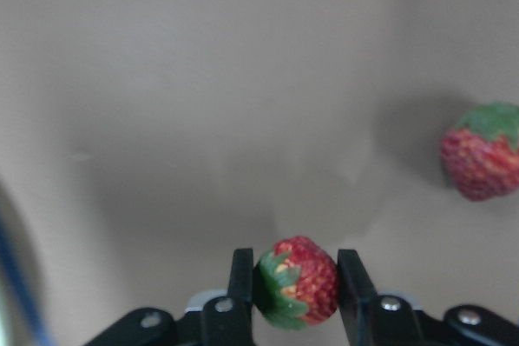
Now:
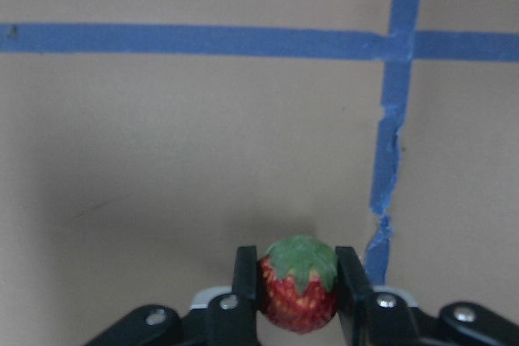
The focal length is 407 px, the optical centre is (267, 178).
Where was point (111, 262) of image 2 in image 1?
[284, 163]
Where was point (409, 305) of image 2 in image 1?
on the gripper
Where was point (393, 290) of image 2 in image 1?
on the gripper
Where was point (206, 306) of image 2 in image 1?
on the gripper
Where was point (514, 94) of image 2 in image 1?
out of view
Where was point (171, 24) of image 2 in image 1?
out of view
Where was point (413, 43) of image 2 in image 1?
out of view
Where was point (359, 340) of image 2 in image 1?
on the gripper
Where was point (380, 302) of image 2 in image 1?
on the gripper
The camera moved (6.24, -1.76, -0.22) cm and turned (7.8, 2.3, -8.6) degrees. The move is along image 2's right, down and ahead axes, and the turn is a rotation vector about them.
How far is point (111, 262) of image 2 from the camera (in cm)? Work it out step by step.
Match in image 1: (284, 163)
Lens distortion: small
With the camera's turn undone = (284, 163) rotated by (-7.8, -2.3, 8.6) degrees = (266, 220)
Parallax in x = 266 − 111 = 155 px
Pixels from centre = 266 − 267 = -1 px
Depth = (focal length × move right − pixels from centre × move ahead) ÷ parallax = (407 × 6.24 − (-1) × (-0.22)) ÷ 155 = (2539.68 − 0.22) ÷ 155 = 2539.46 ÷ 155 = 16.4 cm
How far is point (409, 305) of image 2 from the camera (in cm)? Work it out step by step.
Match in image 1: it moves with the camera, so can't triangulate
Depth ≈ 11.4 cm
